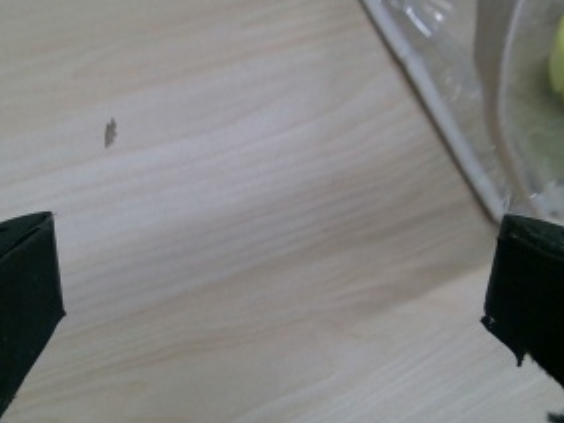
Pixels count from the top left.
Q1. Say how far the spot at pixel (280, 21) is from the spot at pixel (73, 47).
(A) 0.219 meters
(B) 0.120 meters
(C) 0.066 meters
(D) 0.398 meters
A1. (B)

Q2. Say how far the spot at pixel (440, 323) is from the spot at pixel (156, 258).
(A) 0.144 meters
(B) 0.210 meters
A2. (A)

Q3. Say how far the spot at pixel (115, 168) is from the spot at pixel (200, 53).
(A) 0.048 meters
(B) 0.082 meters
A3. (B)

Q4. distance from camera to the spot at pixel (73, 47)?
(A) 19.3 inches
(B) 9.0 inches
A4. (B)

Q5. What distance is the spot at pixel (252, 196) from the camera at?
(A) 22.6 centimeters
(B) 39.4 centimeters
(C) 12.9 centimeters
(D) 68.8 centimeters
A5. (A)

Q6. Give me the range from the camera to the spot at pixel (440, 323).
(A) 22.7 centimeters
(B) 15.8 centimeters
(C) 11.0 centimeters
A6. (A)

